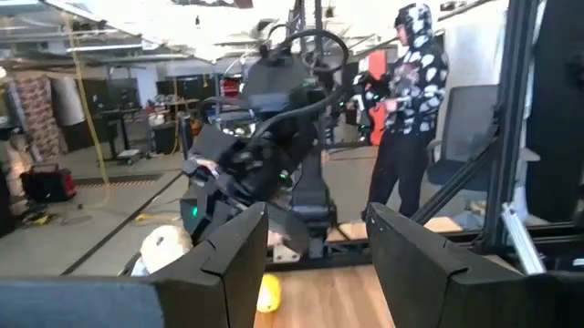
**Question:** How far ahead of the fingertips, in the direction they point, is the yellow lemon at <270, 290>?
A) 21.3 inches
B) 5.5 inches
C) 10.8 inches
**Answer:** C

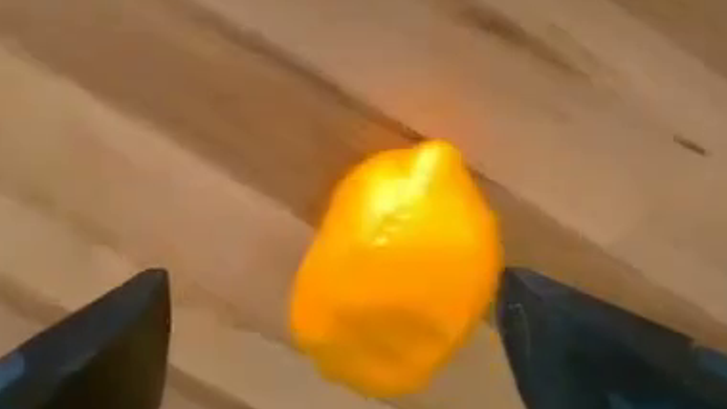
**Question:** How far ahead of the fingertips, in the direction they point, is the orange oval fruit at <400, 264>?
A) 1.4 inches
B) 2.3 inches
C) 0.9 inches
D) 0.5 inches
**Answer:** A

